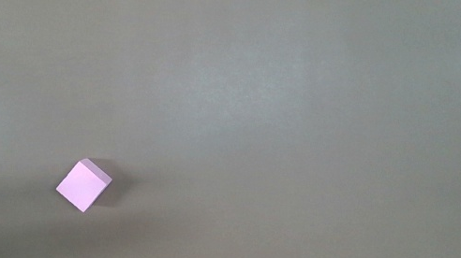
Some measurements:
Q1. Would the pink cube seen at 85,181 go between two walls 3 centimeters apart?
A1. No

